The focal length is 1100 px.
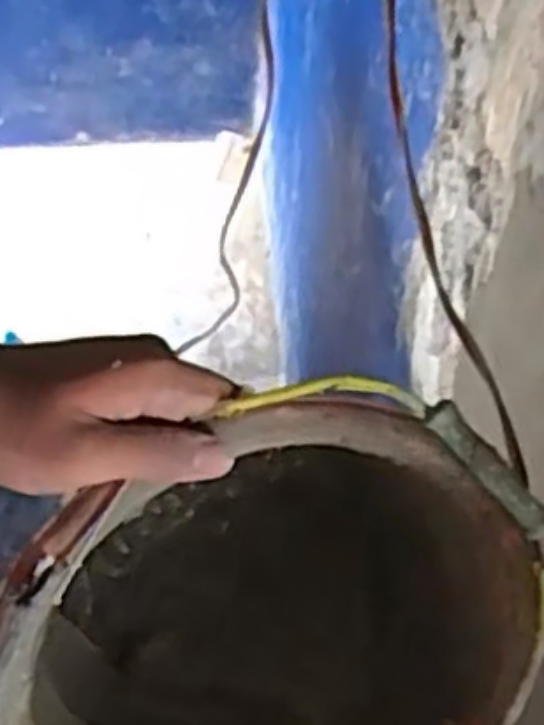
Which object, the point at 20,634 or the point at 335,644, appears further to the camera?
the point at 335,644

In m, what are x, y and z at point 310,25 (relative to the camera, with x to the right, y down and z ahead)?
(0.074, -0.641, 2.098)

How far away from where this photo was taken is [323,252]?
2.065 metres

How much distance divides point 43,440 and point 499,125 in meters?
0.717

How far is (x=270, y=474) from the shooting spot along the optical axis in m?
0.711

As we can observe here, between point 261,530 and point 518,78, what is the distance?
508mm

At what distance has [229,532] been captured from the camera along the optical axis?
0.708 metres

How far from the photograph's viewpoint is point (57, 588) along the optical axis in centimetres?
49.0

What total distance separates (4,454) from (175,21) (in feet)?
8.303

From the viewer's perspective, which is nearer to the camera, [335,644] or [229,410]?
[229,410]

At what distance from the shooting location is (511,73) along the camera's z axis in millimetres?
1006

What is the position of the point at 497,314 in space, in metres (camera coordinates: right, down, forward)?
(0.194, -0.041, 0.946)

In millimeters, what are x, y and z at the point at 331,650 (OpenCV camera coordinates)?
(37, 178, 677)

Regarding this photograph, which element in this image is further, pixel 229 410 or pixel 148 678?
pixel 148 678

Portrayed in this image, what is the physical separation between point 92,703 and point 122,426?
0.235 metres

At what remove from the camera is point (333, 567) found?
69.3 centimetres

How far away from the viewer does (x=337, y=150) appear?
6.286ft

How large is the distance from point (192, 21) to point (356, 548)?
7.794 feet

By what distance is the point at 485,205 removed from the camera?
1.080 metres

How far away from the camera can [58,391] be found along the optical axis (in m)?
0.471

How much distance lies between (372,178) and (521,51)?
0.676 m
